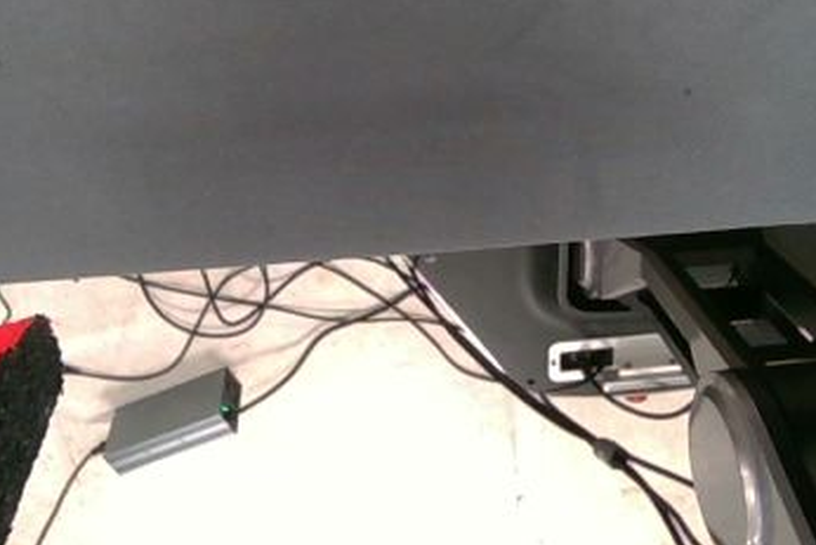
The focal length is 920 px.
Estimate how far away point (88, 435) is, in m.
1.469
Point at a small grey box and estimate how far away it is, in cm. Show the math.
Position in the image: (194, 411)
Opposite edges: (107, 443), (238, 396)
Span in the image = sqrt((238 - 107)^2 + (443 - 396)^2) = 139 px
Physical span: about 21.7 cm
Distance = focal length * physical span / span in the image = 920 * 21.7 / 139 = 143.6 cm
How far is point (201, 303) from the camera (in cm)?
134.0
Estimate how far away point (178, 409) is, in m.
1.379
